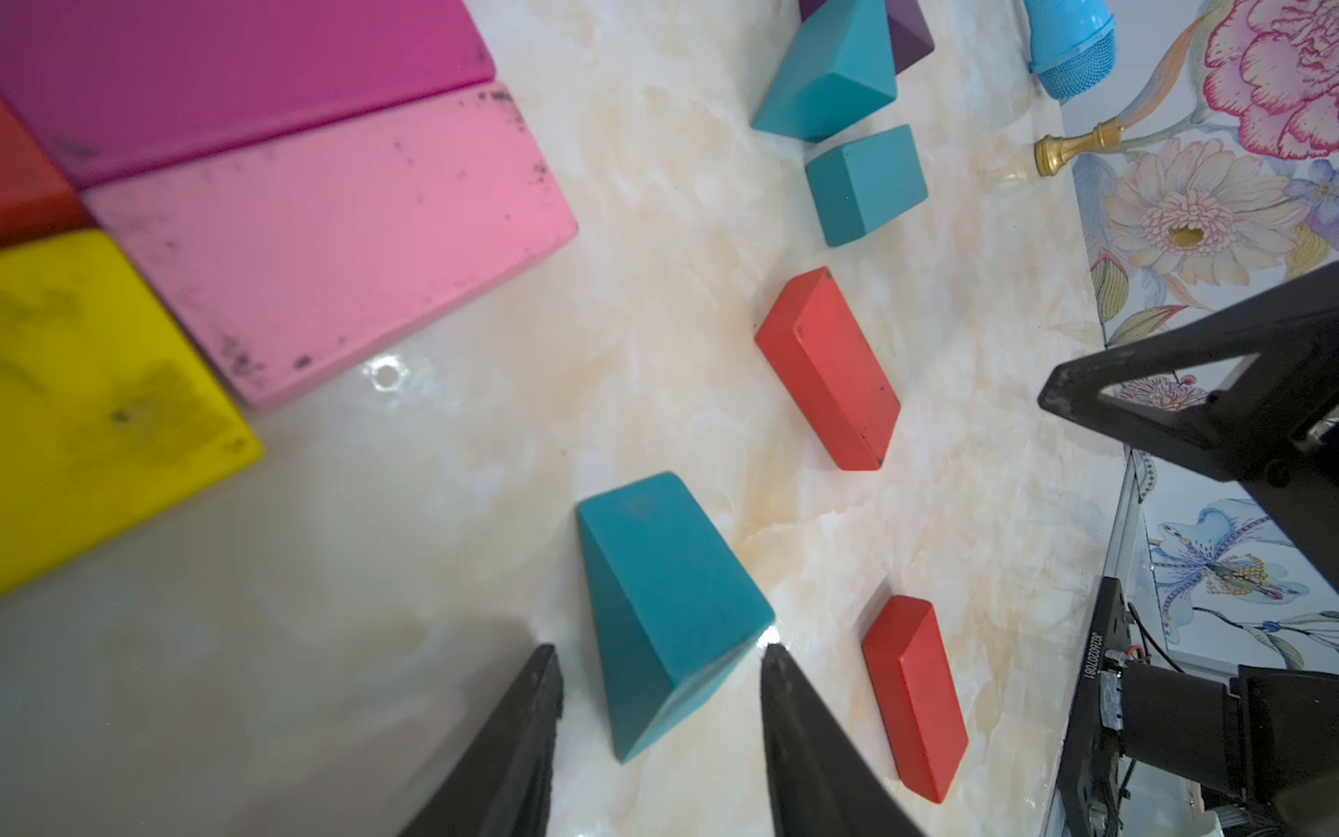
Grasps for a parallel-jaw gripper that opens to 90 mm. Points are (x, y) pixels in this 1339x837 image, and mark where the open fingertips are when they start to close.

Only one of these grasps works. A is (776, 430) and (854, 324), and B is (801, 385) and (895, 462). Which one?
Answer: A

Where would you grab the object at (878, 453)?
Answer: [[780, 456], [854, 306]]

